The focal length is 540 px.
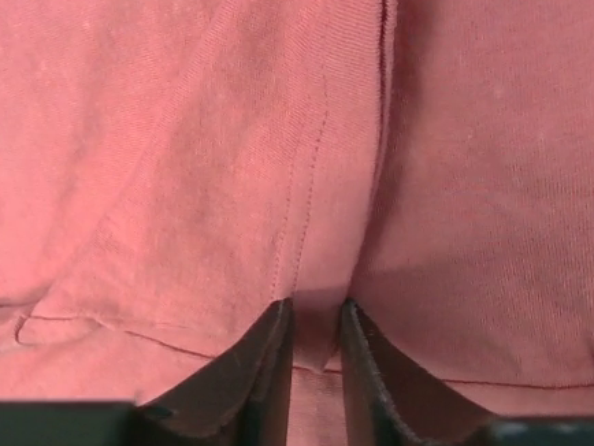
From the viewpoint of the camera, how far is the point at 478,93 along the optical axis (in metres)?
0.121

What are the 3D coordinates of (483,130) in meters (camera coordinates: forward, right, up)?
(0.123, 0.043, 0.021)

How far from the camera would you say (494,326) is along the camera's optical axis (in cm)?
13.4

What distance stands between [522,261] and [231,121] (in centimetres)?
8.1

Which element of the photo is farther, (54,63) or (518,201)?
(54,63)

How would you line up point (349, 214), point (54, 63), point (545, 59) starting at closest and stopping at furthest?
point (545, 59), point (349, 214), point (54, 63)

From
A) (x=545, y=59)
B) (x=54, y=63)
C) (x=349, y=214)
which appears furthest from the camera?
(x=54, y=63)

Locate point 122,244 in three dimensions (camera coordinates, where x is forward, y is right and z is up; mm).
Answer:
(166, -53, -7)

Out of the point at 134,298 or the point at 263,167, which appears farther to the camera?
the point at 134,298

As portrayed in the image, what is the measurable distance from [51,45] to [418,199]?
0.111 metres

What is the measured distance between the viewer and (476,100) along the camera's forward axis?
121 millimetres

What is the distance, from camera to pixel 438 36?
120mm

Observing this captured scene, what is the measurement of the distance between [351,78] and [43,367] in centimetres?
15.8

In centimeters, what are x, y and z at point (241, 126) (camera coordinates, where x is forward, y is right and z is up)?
(14.2, -1.4, 2.5)

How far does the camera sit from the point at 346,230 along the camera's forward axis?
136mm

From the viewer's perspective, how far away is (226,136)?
14.5cm

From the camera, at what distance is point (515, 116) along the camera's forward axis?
0.392 feet

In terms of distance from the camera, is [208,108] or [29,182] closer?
[208,108]

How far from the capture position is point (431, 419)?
70mm

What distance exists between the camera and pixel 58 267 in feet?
0.612

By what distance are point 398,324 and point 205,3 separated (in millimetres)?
96

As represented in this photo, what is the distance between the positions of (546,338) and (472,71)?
0.222 ft
